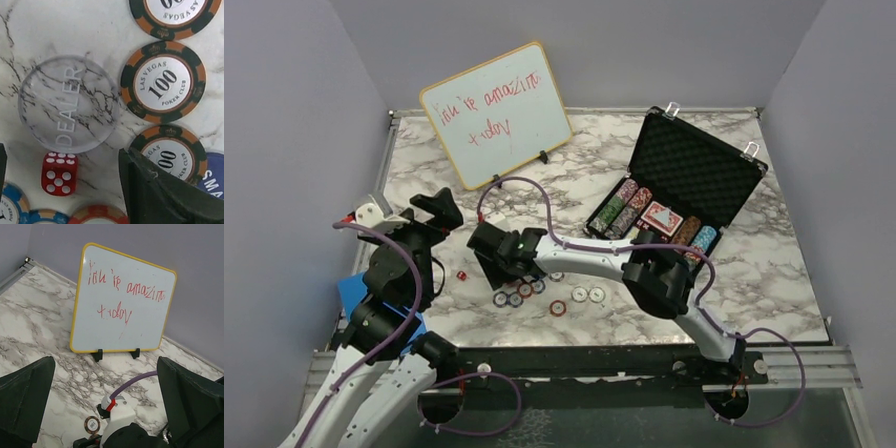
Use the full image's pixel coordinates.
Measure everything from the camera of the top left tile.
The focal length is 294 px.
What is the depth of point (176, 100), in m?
0.143
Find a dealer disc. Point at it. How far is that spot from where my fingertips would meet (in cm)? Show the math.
Where the fingertips would meet: at (64, 154), depth: about 14.9 cm
Dealer disc: at (70, 104), depth: about 14.9 cm
Forward = object depth - fingertip depth = 14.9 - 14.9 = 0.0 cm
Right of the fingertips: about 0.3 cm
Down from the fingertips: about -2.6 cm
Straight-line distance = sqrt(forward^2 + right^2 + down^2) = sqrt(0.0^2 + 0.3^2 + (-2.6)^2) = 2.6 cm
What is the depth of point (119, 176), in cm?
16.1
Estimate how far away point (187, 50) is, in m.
0.135
